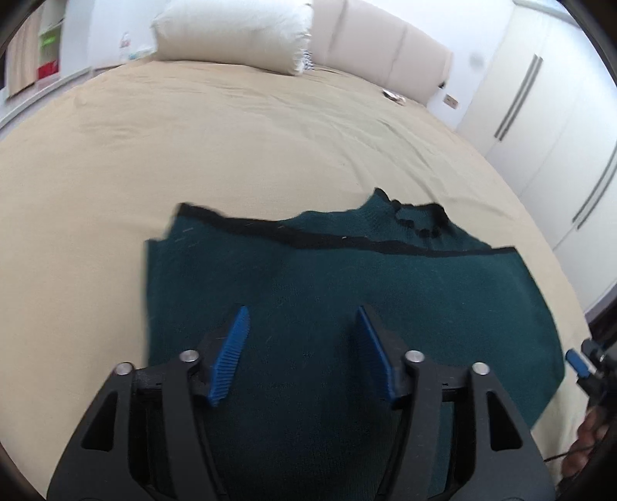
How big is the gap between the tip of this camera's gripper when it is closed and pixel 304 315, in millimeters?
3

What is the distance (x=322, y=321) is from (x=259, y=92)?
49.5 centimetres

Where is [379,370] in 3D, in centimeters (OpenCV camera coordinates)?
(2.8, 4.5, 7.6)

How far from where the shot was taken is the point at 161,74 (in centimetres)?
42.2

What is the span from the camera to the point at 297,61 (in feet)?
2.201

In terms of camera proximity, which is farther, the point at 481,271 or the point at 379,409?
the point at 481,271

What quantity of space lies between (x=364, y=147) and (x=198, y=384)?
1.284ft

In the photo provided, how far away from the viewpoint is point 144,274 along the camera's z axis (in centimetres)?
12.2

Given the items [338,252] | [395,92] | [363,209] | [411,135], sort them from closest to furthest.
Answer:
[338,252] → [363,209] → [411,135] → [395,92]

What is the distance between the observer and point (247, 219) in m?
0.166

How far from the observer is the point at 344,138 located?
1.178ft

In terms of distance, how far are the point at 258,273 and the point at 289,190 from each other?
10.7cm

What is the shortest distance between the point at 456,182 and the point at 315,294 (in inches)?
18.35

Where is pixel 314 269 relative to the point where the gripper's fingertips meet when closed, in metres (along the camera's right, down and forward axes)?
(0.008, -0.022, 0.021)

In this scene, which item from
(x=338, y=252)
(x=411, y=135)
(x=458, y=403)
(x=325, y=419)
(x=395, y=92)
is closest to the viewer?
(x=458, y=403)

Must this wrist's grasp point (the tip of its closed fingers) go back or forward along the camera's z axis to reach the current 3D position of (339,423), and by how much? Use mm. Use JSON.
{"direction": "back", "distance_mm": 39}

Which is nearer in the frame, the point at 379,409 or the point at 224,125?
the point at 379,409

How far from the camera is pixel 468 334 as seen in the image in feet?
0.476

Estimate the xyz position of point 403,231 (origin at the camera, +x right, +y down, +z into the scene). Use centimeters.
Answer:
(10.0, -1.7, 22.2)

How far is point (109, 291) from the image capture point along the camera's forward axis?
10.8 cm

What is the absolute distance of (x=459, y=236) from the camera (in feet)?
0.826

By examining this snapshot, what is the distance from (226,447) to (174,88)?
54.6 centimetres

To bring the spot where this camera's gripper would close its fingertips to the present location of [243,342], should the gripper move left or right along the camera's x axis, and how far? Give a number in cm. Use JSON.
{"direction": "left", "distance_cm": 2.8}

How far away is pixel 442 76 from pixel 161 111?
199.5 centimetres

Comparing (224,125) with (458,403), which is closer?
(458,403)

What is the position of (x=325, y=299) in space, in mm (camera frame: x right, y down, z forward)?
(14, 30, 139)

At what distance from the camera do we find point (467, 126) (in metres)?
1.594
